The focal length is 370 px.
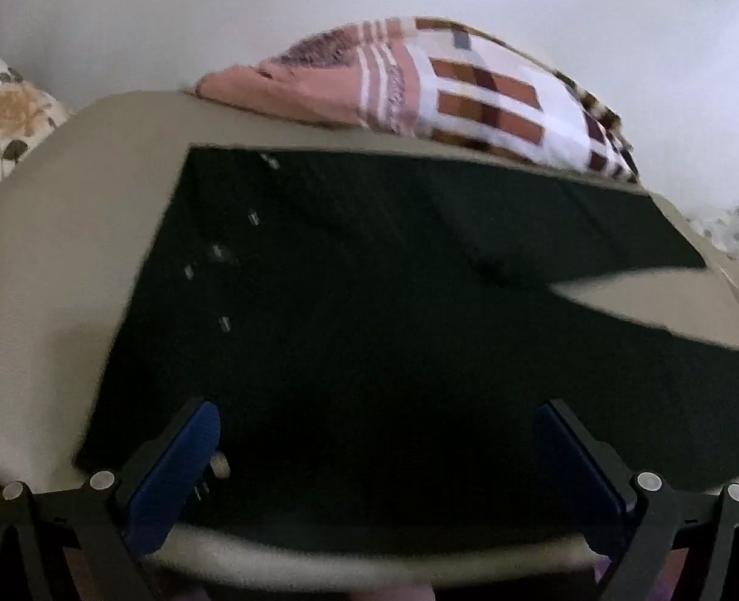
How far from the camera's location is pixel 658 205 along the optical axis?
0.56m

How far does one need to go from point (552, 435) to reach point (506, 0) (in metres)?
0.68

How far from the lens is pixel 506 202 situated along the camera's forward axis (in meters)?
0.42

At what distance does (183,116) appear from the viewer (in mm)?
469

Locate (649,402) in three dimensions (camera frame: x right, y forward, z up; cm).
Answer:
(27.3, 27.9, -10.2)

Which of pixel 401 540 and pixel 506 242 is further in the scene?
pixel 506 242

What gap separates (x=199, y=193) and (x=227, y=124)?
184mm

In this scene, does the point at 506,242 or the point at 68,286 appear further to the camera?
the point at 506,242

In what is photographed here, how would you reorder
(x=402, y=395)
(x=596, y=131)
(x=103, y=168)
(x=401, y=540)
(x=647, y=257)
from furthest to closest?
(x=596, y=131) → (x=647, y=257) → (x=103, y=168) → (x=402, y=395) → (x=401, y=540)

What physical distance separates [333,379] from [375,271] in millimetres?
110

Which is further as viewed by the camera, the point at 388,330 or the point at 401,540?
the point at 388,330

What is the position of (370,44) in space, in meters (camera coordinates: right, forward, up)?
(0.001, 0.516, 0.425)

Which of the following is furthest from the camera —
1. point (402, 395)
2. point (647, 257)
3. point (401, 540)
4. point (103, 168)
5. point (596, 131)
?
point (596, 131)

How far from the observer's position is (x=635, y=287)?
39.1cm

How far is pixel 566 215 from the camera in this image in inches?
17.28

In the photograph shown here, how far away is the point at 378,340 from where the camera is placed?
0.26m

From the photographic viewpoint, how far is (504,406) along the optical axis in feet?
0.85

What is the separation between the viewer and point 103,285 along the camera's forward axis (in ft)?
0.90

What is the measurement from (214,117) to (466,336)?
0.47 m

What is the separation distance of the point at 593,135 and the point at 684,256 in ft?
0.87

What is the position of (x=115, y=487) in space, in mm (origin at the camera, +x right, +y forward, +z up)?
(-59, 64, -44)

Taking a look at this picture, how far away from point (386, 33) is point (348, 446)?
24.16 inches

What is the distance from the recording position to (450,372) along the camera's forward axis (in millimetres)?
265
